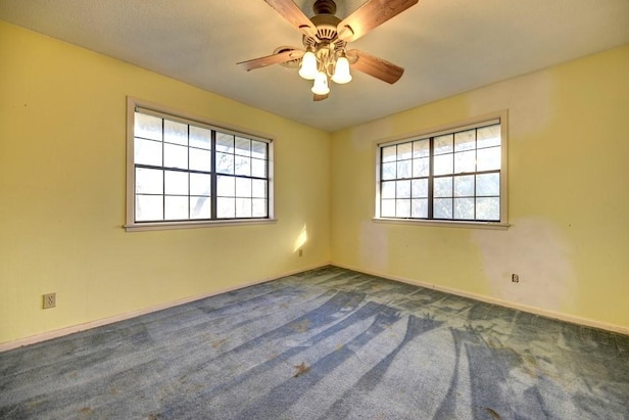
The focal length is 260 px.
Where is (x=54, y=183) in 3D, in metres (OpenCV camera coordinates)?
(-2.31, -0.24, 2.39)

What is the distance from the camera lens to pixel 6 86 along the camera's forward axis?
218cm

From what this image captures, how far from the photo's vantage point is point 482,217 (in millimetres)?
3320

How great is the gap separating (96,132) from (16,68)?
2.14ft

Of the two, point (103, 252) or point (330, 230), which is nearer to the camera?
point (103, 252)

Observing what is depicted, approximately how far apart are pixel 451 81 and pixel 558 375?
292 cm

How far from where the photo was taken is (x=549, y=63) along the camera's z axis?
267 cm

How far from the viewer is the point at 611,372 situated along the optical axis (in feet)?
6.00

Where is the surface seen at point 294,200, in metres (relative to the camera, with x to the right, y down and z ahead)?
(-0.33, -0.16, 4.47)

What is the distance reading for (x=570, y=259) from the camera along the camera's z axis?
2.65m

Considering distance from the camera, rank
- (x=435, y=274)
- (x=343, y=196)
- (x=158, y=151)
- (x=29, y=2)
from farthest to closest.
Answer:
1. (x=343, y=196)
2. (x=435, y=274)
3. (x=158, y=151)
4. (x=29, y=2)

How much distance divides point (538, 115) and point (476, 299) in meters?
2.21

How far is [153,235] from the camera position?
2961 millimetres

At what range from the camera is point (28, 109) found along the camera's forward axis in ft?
7.45

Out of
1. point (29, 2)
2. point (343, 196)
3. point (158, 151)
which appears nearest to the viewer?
point (29, 2)

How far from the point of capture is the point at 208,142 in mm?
3517

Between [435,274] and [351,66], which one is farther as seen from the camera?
[435,274]

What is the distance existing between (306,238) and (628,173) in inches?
153

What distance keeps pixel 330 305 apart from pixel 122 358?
6.49 ft

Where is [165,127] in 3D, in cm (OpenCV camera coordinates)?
(-175, -98, 315)

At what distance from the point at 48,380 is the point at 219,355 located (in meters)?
1.08

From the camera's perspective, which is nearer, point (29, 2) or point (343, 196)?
point (29, 2)

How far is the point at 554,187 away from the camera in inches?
107
